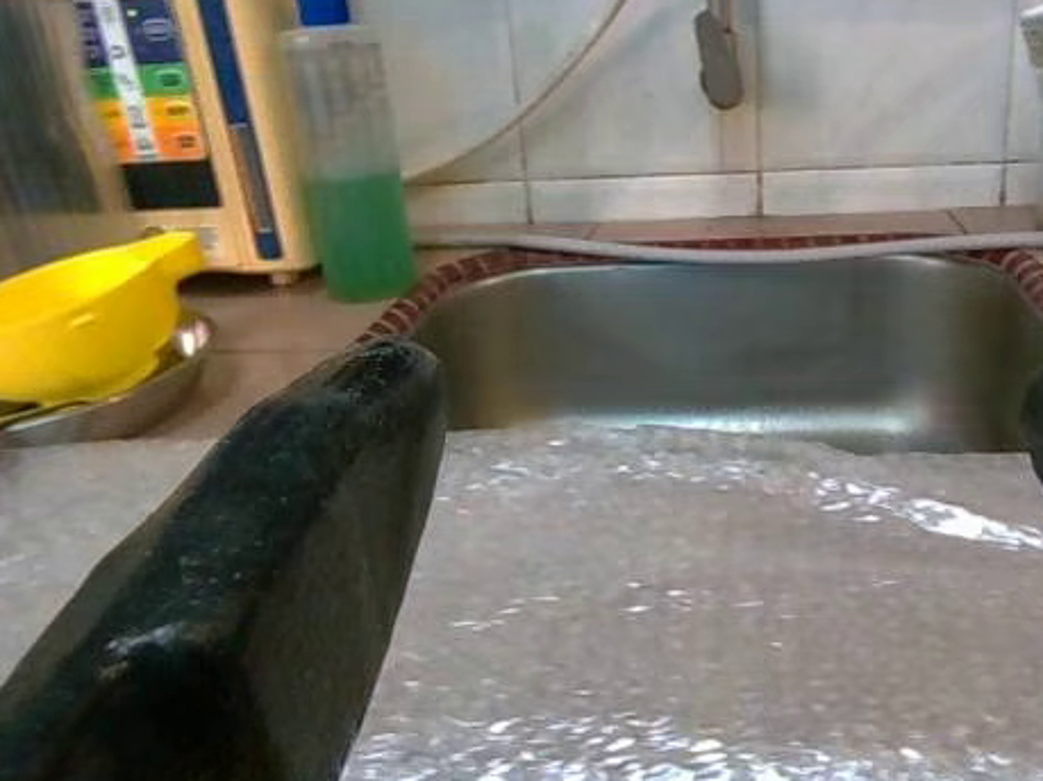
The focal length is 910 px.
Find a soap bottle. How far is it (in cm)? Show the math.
Position in the image: (332, 55)
Edge pixels: (305, 139), (388, 126)
Apparent span = √((388 - 305)² + (139 - 126)²) = 84 px
True span ≈ 5.0 cm
Depth = focal length × true span / apparent span = 910 × 5.0 / 84 = 54.2 cm
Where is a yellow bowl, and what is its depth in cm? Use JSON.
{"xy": [76, 328], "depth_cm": 41.4}
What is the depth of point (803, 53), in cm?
68.7
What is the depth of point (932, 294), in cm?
63.4
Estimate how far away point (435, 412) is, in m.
0.097
